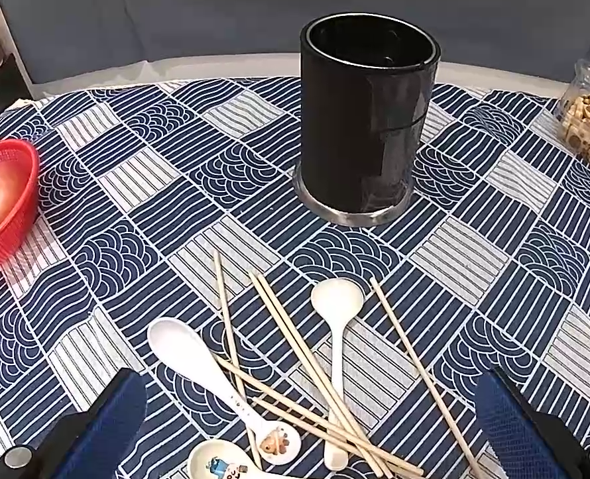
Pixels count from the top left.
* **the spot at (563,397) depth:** 26.6 cm
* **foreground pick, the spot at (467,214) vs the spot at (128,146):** the spot at (467,214)
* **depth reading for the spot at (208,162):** 42.7 cm
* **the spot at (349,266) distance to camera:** 34.7 cm
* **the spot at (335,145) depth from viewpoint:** 31.1 cm
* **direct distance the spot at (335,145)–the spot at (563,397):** 28.3 cm
